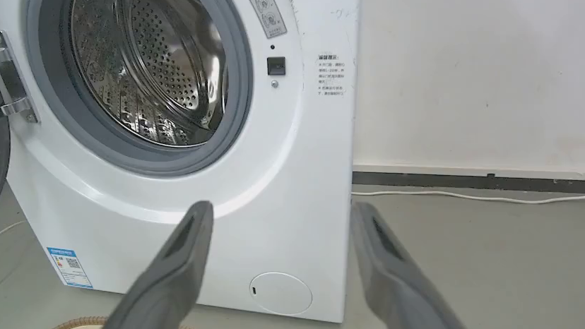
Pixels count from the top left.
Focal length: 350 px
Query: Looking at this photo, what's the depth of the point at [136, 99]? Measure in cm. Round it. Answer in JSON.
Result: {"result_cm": 75}
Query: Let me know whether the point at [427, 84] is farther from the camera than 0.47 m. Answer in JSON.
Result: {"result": true}
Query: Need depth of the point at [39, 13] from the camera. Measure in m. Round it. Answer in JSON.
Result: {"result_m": 0.45}
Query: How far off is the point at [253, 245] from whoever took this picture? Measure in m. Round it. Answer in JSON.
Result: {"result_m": 0.55}
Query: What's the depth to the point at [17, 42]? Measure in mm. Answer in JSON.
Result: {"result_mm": 478}
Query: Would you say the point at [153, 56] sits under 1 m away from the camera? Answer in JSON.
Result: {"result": true}
